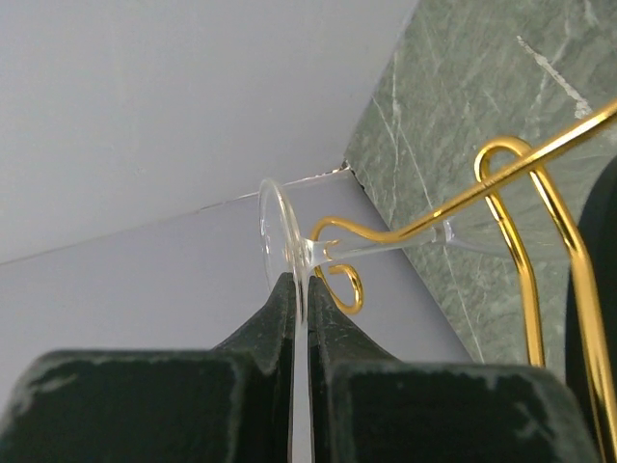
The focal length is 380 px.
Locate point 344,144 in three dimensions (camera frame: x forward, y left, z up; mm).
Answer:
(571, -56, 136)

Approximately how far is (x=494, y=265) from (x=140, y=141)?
395 millimetres

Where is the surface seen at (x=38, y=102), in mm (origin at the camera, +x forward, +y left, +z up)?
(302, 218, 106)

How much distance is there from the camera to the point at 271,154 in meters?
0.508

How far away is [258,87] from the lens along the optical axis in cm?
40.0

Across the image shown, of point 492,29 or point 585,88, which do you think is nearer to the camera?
point 585,88

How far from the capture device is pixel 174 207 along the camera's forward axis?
0.497 m

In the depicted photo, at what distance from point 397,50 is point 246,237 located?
30.1 centimetres

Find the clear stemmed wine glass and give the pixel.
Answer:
(281, 232)

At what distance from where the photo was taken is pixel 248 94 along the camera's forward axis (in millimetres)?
400

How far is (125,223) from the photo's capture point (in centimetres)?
47.3

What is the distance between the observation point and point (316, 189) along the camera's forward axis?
0.597 meters

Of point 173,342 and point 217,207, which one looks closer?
point 173,342

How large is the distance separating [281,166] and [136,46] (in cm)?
26.5

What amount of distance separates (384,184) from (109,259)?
0.369 metres

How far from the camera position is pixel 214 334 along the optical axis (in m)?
0.443

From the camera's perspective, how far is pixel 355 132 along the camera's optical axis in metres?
0.552

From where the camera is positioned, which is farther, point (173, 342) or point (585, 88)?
point (173, 342)
